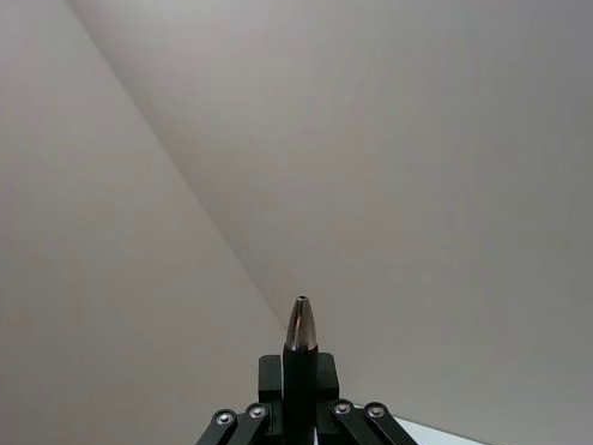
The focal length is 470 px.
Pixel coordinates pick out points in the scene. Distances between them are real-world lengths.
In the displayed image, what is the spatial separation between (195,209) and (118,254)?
0.144m

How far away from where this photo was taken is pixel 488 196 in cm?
36.5

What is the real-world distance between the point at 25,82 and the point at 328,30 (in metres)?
0.491

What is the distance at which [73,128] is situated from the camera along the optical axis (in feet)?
2.237

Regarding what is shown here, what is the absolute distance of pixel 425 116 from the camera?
364mm

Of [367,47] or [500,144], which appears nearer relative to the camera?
[500,144]

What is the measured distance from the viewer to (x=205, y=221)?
2.552 ft

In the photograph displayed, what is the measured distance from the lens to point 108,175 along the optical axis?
2.302 ft

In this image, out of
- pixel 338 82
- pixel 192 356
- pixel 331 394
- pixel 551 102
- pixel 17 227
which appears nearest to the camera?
pixel 331 394

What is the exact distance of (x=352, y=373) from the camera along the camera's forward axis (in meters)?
0.750

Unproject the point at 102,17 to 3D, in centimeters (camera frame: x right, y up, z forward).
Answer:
(-27.1, 28.6, 65.2)

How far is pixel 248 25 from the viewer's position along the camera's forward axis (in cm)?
44.9

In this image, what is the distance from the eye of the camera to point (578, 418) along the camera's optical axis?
43.3 cm

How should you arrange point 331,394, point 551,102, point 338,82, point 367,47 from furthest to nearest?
point 338,82 → point 367,47 → point 551,102 → point 331,394

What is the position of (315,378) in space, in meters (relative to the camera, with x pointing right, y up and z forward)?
(0.006, -0.050, 0.150)

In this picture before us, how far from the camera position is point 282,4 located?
403mm

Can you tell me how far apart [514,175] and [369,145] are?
131 mm

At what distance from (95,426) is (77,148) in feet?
1.313

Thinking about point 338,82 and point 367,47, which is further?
point 338,82

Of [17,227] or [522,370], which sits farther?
[17,227]

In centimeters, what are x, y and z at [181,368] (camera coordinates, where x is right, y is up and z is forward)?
(-18.0, -22.9, 72.8)

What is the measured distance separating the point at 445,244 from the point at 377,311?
181 millimetres

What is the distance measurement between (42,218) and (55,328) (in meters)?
0.153
